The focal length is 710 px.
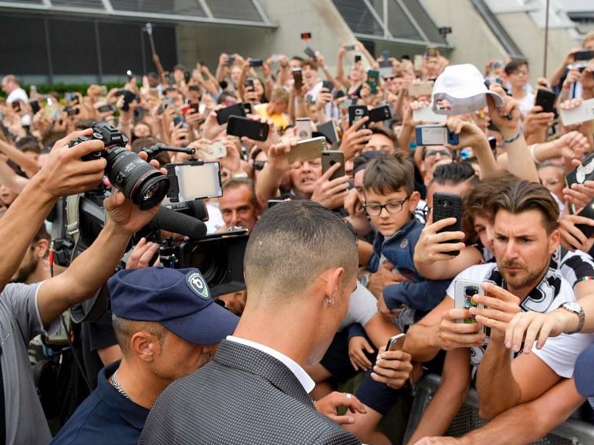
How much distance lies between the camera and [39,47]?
79.1ft

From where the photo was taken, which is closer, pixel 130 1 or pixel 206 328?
pixel 206 328

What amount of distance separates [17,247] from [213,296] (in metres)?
0.96

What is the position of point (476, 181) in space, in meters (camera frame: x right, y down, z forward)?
(1.00, -0.23, 3.92)

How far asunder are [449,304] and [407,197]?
924 millimetres

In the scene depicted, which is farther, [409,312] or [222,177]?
[222,177]

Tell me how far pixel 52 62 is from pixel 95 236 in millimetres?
22398

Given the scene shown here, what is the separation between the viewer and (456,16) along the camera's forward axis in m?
31.4

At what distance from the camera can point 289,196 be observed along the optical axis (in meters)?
5.00

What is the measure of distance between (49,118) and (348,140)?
7408 mm

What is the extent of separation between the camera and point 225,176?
217 inches

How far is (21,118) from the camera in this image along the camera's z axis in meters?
12.4

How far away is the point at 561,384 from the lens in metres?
2.45

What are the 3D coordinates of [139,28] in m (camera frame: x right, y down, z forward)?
(-5.45, -6.81, 26.12)

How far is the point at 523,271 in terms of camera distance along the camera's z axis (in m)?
2.70

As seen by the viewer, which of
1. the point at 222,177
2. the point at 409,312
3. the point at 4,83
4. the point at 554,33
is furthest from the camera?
the point at 554,33

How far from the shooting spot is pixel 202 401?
171 cm

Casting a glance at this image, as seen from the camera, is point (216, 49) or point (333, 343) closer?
point (333, 343)

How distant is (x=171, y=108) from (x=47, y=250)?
6793mm

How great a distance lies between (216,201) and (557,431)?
2.76 metres

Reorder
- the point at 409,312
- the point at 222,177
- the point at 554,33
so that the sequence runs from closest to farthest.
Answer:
the point at 409,312
the point at 222,177
the point at 554,33

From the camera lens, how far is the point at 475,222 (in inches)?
120

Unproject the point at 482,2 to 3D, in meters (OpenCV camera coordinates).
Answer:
(8.68, -10.31, 33.03)
